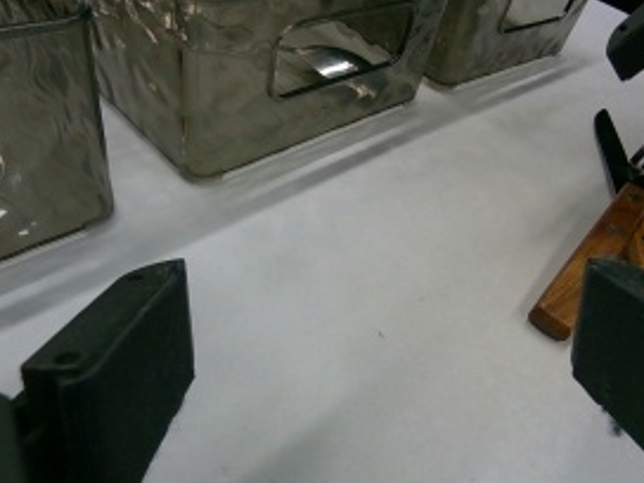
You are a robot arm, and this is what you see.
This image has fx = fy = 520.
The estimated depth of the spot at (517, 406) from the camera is 6.5 inches.
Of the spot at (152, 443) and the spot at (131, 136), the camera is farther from the spot at (131, 136).
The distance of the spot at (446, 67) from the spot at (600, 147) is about 4.0 inches.
